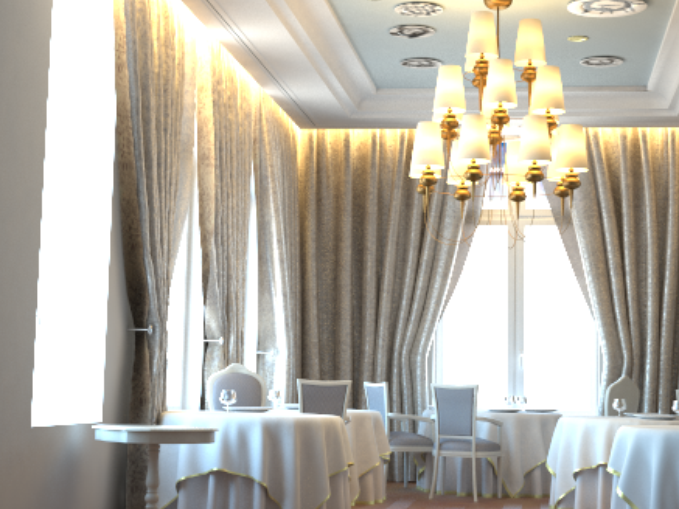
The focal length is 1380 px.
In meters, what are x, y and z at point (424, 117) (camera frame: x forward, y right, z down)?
(15.38, 0.95, -1.54)

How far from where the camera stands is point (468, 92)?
14986mm

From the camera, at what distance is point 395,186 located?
16014mm

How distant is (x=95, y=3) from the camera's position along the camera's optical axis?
394 inches

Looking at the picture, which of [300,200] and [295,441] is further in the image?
[300,200]

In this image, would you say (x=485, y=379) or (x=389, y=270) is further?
(x=485, y=379)

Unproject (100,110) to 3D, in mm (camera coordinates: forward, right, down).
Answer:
(9936, -1737, -1044)

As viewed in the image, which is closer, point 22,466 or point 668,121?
point 22,466

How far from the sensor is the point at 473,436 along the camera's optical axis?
13.3 metres

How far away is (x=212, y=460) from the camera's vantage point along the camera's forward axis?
9.79 meters

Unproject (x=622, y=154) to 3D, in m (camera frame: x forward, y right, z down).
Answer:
(15.71, 3.22, -1.14)

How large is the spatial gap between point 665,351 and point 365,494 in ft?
14.6

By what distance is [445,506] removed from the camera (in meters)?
12.6

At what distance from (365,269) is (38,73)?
7.98 meters

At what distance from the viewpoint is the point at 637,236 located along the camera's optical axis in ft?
51.5

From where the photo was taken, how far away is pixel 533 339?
73.6ft

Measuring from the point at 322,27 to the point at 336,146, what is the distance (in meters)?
4.11

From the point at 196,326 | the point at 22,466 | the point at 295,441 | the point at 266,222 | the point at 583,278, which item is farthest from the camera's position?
the point at 583,278

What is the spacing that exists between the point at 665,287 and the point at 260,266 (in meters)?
4.54

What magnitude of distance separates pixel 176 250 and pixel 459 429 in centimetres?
377

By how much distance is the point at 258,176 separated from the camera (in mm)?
14397

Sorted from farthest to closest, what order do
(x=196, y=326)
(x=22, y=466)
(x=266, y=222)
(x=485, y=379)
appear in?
(x=485, y=379)
(x=266, y=222)
(x=196, y=326)
(x=22, y=466)

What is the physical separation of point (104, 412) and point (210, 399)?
1944 millimetres
